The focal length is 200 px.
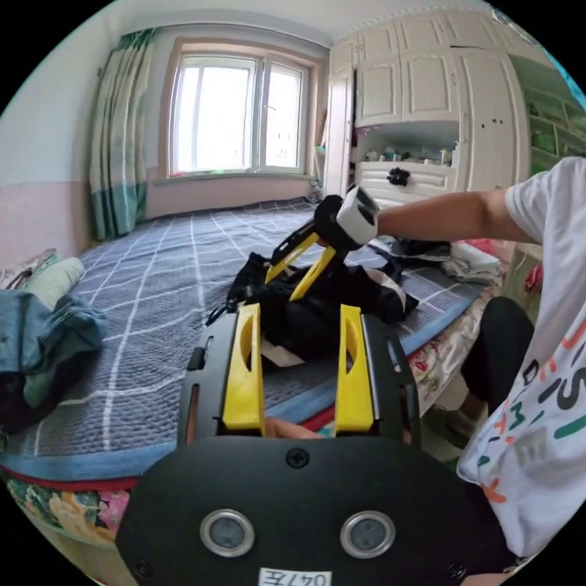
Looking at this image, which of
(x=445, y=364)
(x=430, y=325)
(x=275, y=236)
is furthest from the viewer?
(x=275, y=236)

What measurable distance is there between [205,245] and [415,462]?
99.3 centimetres

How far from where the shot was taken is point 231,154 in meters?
1.97

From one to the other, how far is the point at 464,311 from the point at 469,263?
1.038 ft

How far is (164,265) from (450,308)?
0.97m

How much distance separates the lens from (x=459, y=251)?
27.81 inches

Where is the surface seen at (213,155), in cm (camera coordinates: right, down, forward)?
(-91.5, -156.9, 187.5)

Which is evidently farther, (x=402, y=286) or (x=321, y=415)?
(x=402, y=286)

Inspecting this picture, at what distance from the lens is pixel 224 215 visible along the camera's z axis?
1700mm

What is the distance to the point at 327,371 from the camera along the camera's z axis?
11.12 inches

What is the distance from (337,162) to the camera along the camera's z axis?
1783 mm

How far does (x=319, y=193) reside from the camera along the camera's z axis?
2206mm

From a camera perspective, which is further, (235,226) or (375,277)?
(235,226)

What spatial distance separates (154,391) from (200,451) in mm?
272

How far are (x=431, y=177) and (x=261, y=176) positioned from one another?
65.74 inches

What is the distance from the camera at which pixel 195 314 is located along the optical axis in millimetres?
403

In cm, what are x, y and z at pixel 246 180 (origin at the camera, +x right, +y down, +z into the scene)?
(-50.3, -120.7, 192.6)

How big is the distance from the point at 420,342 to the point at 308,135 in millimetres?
2758

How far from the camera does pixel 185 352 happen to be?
0.974ft

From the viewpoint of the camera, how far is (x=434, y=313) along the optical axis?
0.45 m

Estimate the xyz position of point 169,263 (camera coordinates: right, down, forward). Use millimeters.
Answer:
(-472, -116, 676)

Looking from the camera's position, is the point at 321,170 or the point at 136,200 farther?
the point at 321,170

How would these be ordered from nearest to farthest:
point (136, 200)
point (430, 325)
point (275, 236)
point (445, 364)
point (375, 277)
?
point (445, 364)
point (430, 325)
point (375, 277)
point (275, 236)
point (136, 200)
